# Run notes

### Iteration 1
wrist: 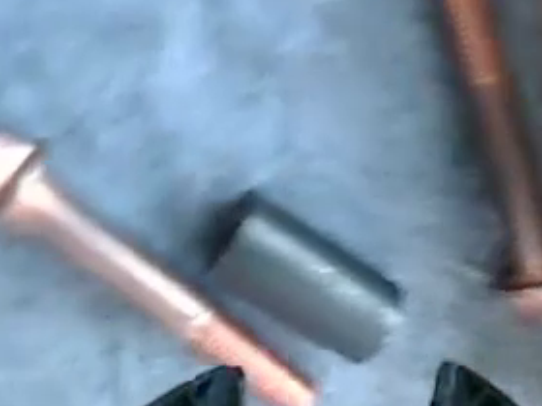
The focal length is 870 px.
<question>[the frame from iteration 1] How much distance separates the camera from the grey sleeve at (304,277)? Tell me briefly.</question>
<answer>Depth: 148 millimeters.</answer>

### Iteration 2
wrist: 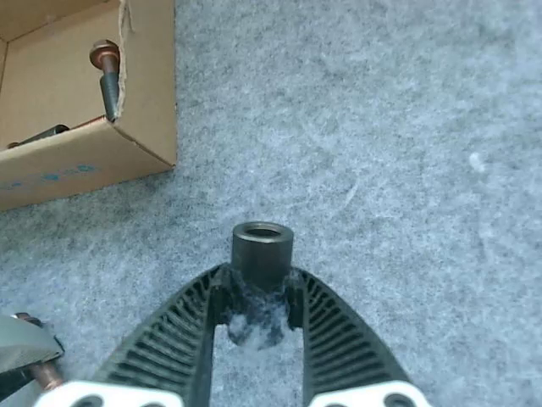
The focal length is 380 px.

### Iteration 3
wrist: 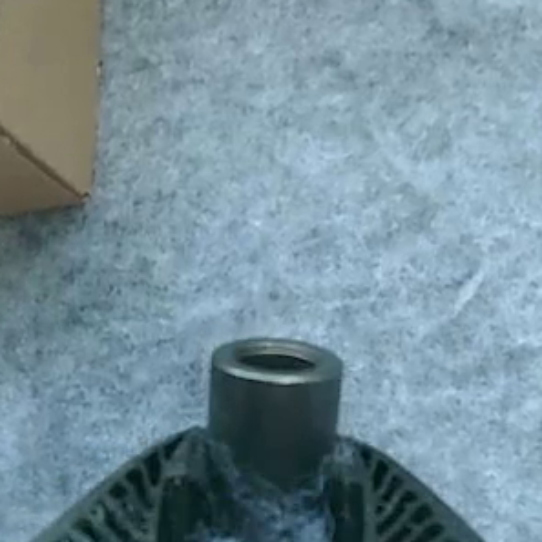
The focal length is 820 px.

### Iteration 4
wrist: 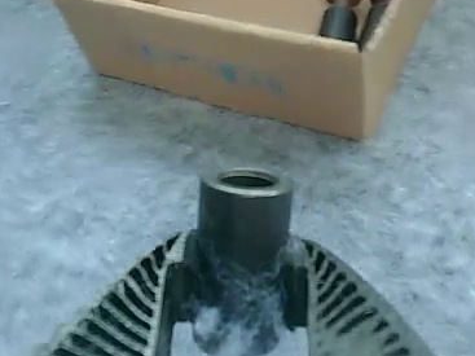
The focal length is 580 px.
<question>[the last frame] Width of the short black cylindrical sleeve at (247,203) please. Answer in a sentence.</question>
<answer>It's about 17 millimeters across.</answer>
